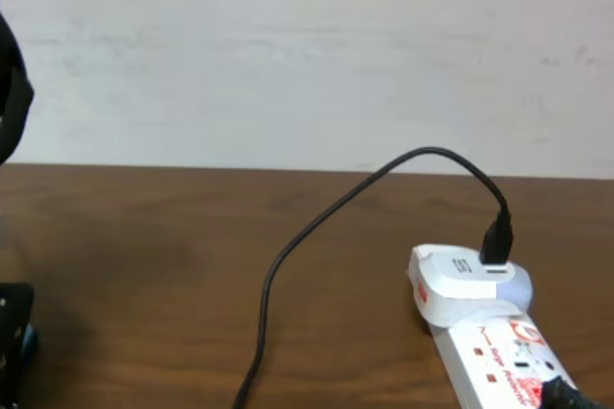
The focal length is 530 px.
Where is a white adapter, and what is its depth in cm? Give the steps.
Location: (474, 296)
Opposite edges: (451, 382), (545, 343)
Span in the image = sqrt((545 - 451)^2 + (382 - 343)^2) = 102 px
Real span ≈ 6.3 cm
Depth = focal length * real span / span in the image = 530 * 6.3 / 102 = 32.7 cm
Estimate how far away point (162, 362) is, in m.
0.342
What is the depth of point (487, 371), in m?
0.302
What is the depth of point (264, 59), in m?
0.544
